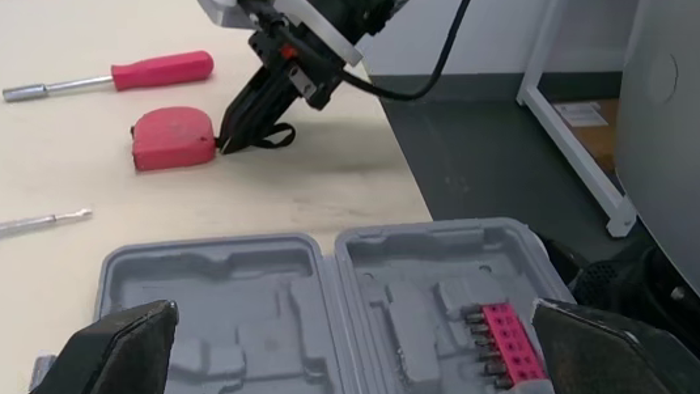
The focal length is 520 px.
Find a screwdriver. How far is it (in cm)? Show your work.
Pixel: (192, 66)
Opposite edges: (3, 98), (212, 63)
Span in pixels = √((212 − 3)² + (98 − 63)²) = 212 px
Physical span ≈ 17.6 cm
Depth = focal length × physical span / span in pixels = 520 × 17.6 / 212 = 43.2 cm
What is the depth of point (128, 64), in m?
0.44
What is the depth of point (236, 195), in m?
0.35
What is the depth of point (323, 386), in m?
0.25
